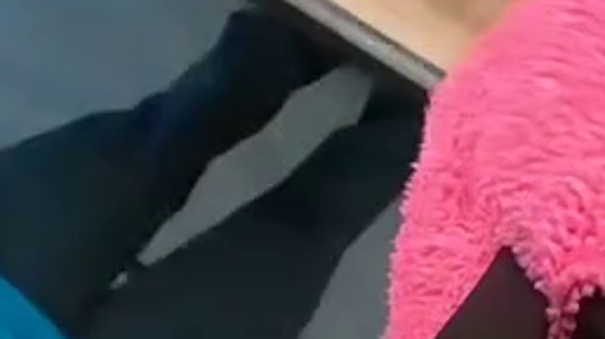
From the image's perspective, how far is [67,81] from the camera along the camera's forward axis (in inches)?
72.97

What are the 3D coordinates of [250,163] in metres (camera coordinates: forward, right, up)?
(1.423, -0.083, 0.012)

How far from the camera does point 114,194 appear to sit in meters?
0.87

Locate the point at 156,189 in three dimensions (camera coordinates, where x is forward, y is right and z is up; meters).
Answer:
(0.924, -0.156, -0.022)

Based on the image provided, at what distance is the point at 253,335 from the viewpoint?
0.82 m

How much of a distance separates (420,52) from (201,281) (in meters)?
0.53

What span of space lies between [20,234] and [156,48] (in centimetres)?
91.3

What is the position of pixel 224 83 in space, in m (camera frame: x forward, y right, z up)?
(1.093, -0.099, 0.118)

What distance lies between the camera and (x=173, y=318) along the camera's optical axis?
0.77 metres

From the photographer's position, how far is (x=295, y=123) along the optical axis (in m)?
1.32

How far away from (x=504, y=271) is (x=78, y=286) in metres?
0.72

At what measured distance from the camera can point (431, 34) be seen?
0.33 m

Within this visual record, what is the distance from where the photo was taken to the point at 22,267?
74.1 centimetres

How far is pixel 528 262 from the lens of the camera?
0.296 feet

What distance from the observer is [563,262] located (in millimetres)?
85
